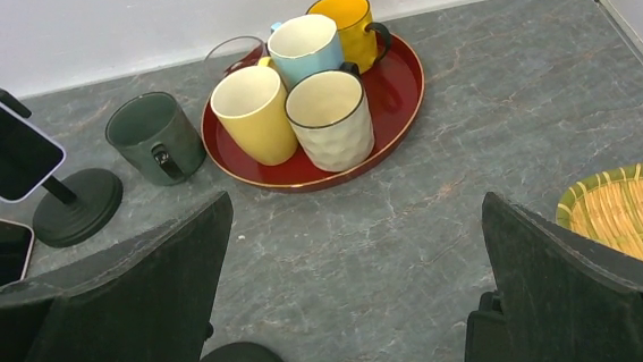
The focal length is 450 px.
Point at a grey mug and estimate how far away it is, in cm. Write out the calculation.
Pixel: (172, 151)
Edge pixels: (124, 103), (193, 172)
Size in the image = sqrt((193 - 124)^2 + (172 - 103)^2) = 98 px
True size: about 12.0 cm
Depth = focal length * true size / size in the image = 450 * 12.0 / 98 = 55.1 cm
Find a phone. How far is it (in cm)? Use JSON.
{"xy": [16, 236], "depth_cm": 54.2}
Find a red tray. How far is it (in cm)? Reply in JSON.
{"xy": [394, 82], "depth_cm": 59.8}
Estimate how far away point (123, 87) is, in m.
0.730
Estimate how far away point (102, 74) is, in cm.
77.2
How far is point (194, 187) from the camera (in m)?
0.554
